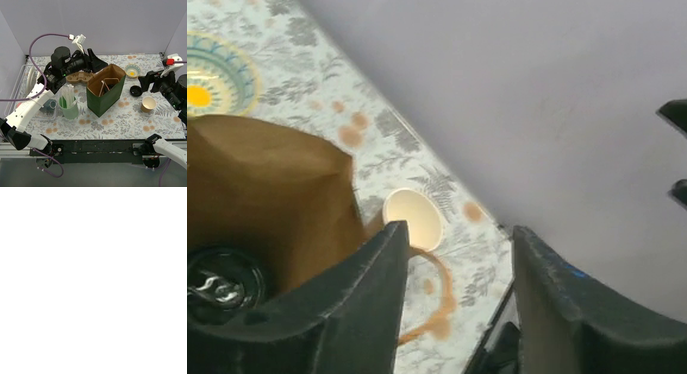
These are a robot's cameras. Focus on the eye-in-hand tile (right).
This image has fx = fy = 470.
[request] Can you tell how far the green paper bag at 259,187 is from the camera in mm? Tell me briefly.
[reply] Roughly 351 millimetres.
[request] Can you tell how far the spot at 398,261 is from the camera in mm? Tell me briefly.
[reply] Roughly 127 millimetres.
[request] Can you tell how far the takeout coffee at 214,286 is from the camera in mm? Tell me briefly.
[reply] Roughly 380 millimetres.
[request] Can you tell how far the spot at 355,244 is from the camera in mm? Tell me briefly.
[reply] Roughly 331 millimetres.
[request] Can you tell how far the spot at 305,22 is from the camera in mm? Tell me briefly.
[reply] Roughly 768 millimetres.
